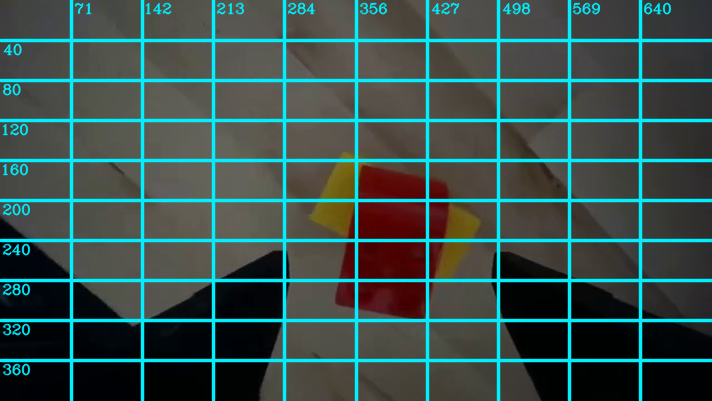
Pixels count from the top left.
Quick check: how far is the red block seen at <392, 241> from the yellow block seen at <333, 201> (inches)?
1.3 inches
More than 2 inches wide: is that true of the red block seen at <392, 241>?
Nope
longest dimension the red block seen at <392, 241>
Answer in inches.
1.8 inches
